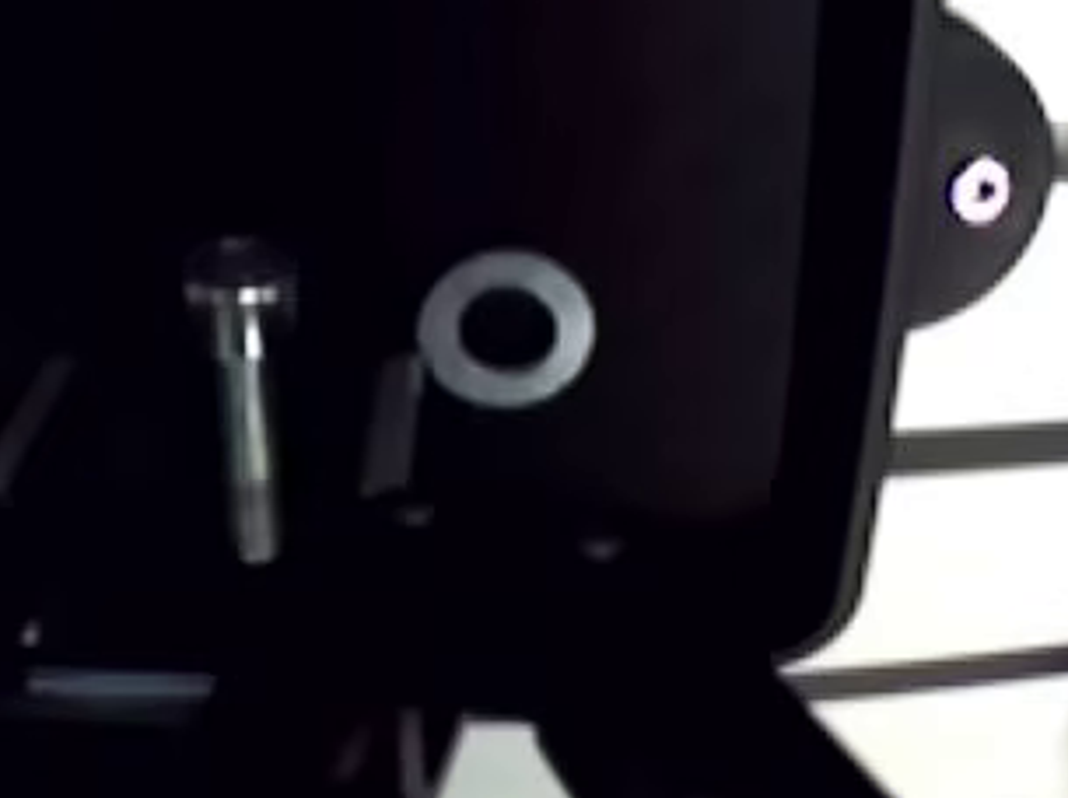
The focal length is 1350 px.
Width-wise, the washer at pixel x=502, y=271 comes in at 2.3 centimeters.
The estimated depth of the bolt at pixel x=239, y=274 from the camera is 16.6 centimeters.
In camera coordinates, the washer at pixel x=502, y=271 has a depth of 17.5 centimeters.
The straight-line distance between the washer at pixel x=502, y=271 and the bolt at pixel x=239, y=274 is 3.4 centimeters.
